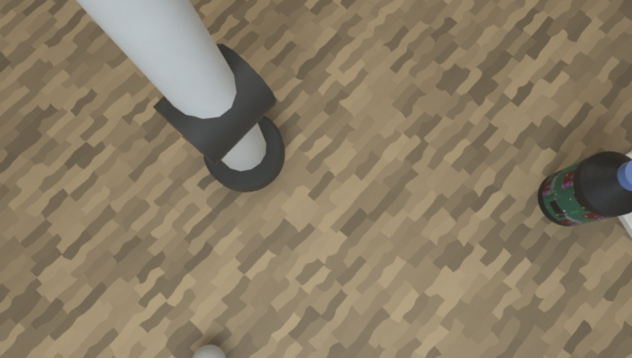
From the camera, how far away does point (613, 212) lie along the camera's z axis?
1.616 ft

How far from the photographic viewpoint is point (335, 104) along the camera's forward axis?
633 millimetres

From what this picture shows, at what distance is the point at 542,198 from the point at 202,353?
0.449 metres

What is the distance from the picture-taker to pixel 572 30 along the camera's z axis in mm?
650

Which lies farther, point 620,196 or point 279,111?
point 279,111

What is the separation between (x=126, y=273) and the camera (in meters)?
0.592

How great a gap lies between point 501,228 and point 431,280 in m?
0.111

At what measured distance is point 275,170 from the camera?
58.3 cm

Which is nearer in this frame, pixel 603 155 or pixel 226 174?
pixel 603 155

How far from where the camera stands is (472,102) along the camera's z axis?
0.631m

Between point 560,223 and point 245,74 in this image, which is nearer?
point 245,74

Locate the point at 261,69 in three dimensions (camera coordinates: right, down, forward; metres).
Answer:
(-0.074, -0.149, 0.646)

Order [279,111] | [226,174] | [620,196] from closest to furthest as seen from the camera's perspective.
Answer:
[620,196], [226,174], [279,111]

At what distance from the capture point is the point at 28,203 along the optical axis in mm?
612

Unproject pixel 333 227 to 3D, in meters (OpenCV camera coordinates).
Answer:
(0.022, 0.062, 0.599)

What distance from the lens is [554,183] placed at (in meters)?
0.564

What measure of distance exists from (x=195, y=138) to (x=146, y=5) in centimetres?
14.0

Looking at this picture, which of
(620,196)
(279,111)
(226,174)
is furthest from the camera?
(279,111)

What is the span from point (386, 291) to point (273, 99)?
284 millimetres

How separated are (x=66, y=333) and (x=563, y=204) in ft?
2.002

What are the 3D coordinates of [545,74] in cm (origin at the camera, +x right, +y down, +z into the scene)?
(30.9, -14.1, 63.7)

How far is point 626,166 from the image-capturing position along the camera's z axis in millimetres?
459

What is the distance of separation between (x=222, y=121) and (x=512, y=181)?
390 millimetres
